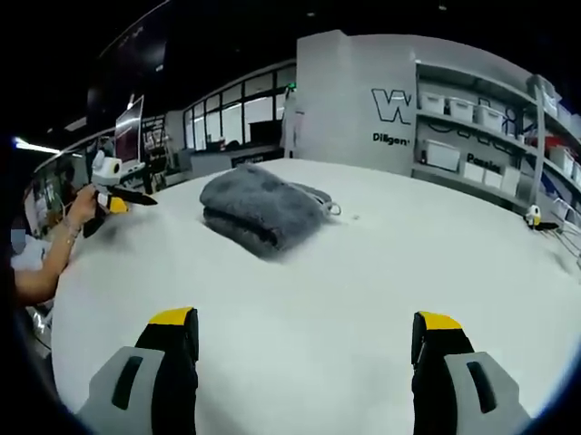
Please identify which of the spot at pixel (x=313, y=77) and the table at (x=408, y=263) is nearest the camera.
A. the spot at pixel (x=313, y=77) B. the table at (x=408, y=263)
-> B.
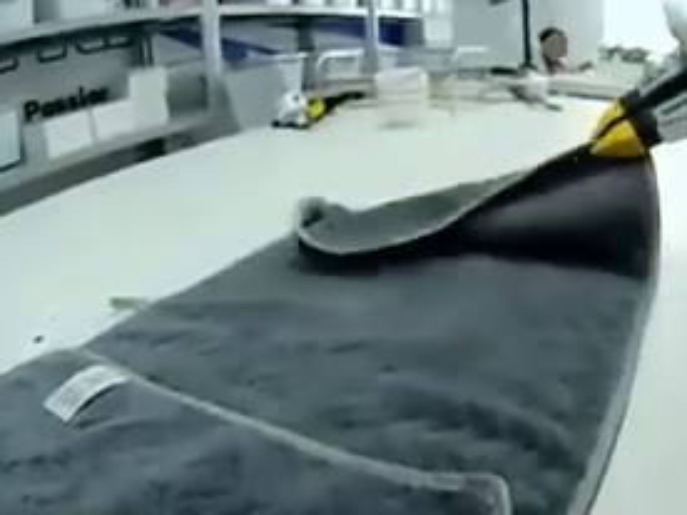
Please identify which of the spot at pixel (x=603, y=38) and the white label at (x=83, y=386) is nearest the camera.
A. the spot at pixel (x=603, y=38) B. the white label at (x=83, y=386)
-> B.
